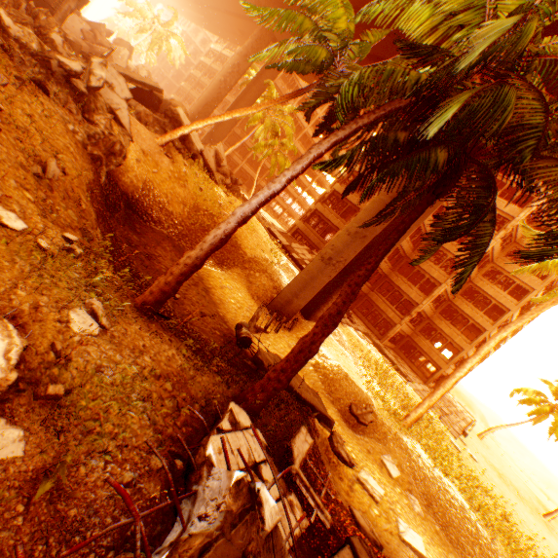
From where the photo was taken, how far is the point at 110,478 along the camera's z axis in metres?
1.94

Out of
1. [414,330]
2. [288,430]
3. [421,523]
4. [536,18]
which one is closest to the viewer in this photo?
[536,18]

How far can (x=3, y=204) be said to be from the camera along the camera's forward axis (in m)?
4.66

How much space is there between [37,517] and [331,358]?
15375mm

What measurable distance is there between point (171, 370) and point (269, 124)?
32514 mm

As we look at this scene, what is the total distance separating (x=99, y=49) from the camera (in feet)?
75.6

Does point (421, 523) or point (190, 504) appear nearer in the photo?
point (190, 504)

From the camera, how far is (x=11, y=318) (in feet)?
11.5

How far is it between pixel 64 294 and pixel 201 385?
271 centimetres

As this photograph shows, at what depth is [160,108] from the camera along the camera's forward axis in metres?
20.2

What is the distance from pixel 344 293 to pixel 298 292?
1054 centimetres

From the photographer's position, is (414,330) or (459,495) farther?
(414,330)

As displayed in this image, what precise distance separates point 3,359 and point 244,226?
1943 cm

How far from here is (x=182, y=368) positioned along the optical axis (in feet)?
18.5

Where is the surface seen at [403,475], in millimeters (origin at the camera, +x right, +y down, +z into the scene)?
(5300, 8357, 13436)

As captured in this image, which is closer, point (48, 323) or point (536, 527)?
point (48, 323)

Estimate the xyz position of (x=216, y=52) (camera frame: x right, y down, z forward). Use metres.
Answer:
(-11.67, -42.50, 57.50)

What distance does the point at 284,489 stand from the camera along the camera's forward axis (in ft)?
17.5

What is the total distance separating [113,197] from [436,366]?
34.4 m

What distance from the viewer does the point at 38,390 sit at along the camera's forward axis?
10.5ft

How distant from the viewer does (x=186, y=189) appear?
1726 centimetres

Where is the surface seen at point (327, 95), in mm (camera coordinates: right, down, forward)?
(1715, -6461, 10878)

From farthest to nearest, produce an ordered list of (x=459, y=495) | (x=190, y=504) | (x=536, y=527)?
(x=536, y=527)
(x=459, y=495)
(x=190, y=504)
